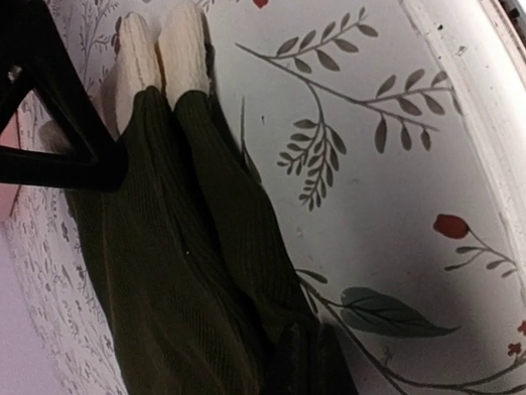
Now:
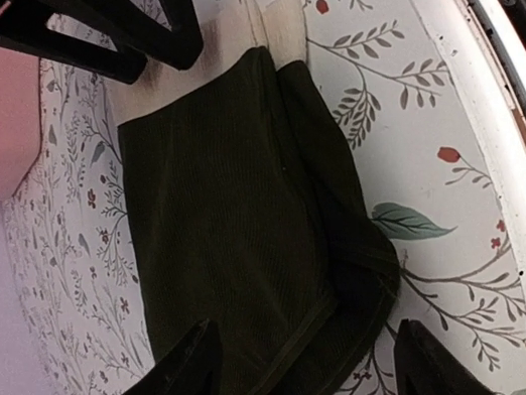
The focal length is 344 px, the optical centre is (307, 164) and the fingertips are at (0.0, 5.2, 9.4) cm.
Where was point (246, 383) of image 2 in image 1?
out of view
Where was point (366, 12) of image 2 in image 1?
out of view
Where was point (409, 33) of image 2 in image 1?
[385, 28]
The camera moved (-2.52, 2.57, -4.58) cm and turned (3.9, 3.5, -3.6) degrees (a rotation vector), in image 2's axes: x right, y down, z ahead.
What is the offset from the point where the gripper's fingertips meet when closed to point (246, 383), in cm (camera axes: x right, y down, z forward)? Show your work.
In image 1: out of view, so can't triangulate
Depth by eye ~ 15.7 cm
Right of the camera ~ -3.3 cm
Down from the camera ~ 11.7 cm
From the fingertips = (right, down, depth) - fingertips = (-3.3, 11.7, 15.7) - (0.0, 5.2, 9.4) = (-3.3, 6.5, 6.3) cm
Between the fingers? no
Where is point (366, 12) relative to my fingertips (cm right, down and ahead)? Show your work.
In image 1: out of view, so can't triangulate
Depth by eye ~ 13.8 cm
Right of the camera ~ 2.5 cm
Down from the camera ~ -6.6 cm
From the fingertips = (right, down, depth) - fingertips = (2.5, -6.6, 13.8) - (0.0, 5.2, 9.4) = (2.5, -11.8, 4.4) cm
Between the fingers? no
